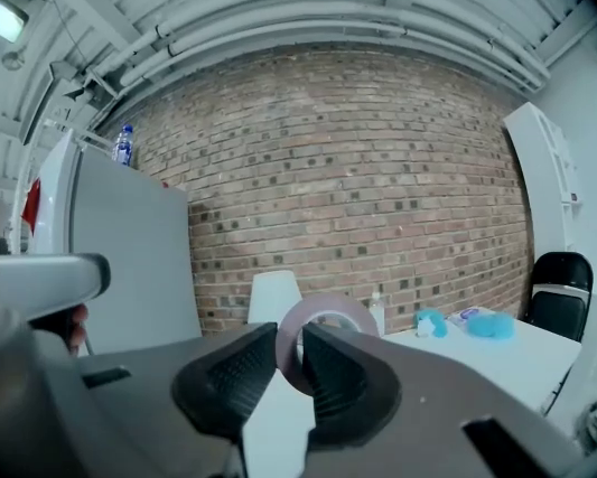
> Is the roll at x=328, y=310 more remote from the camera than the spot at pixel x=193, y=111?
Nope
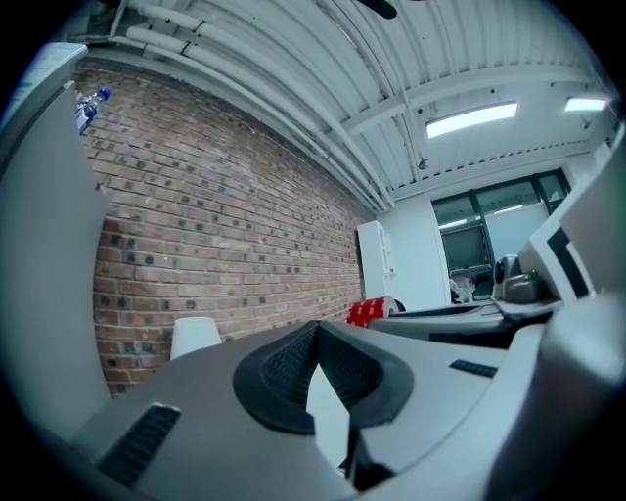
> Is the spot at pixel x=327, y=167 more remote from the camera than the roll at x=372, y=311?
Yep
